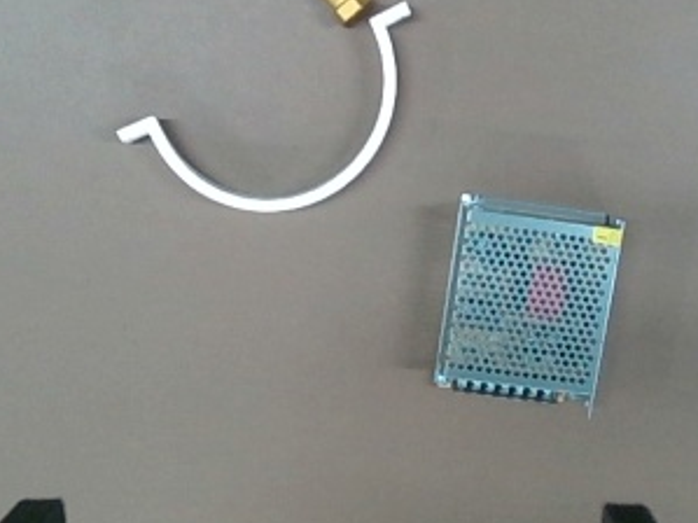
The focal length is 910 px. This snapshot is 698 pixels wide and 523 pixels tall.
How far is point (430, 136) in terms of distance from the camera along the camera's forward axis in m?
0.59

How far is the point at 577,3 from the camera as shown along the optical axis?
570mm

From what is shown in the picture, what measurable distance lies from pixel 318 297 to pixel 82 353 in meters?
0.16

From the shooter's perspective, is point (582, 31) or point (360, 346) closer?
point (582, 31)

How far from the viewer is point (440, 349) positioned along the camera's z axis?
587 mm

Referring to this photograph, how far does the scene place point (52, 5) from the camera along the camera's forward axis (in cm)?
57.5

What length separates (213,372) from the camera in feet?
2.02

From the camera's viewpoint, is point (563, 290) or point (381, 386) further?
point (381, 386)

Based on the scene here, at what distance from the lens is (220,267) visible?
60.4 cm

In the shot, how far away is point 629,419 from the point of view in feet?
2.03

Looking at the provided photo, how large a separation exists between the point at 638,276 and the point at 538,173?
0.10 m

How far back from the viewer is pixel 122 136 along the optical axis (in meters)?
0.57

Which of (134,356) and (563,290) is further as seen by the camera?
(134,356)

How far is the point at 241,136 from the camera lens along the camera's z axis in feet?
1.93

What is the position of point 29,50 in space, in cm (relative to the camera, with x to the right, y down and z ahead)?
(-20.4, -13.6, 58.0)

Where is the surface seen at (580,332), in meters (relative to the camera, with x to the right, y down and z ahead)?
(0.147, 0.045, 0.571)

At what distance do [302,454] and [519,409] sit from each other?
151 mm

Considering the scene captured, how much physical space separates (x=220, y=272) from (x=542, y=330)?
0.21 metres

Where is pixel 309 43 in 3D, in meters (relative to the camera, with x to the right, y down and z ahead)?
(-0.025, -0.141, 0.577)

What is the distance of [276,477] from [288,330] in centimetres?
10.4

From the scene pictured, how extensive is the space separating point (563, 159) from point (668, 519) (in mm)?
265
